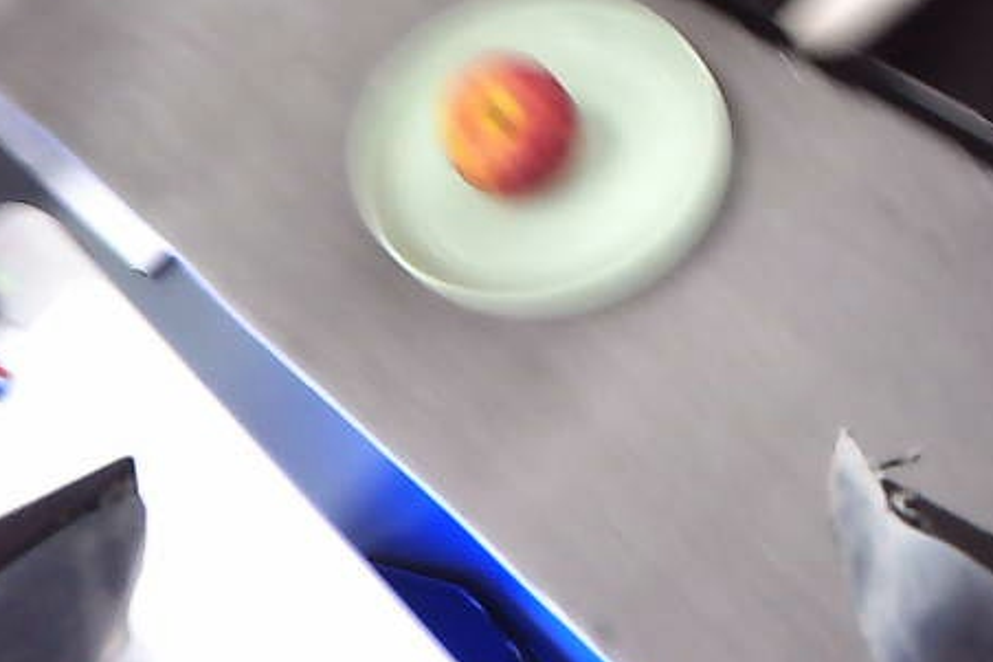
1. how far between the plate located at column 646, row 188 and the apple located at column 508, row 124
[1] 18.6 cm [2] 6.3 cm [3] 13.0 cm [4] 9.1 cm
4
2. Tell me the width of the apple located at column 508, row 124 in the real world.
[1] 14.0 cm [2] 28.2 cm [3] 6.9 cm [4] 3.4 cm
3
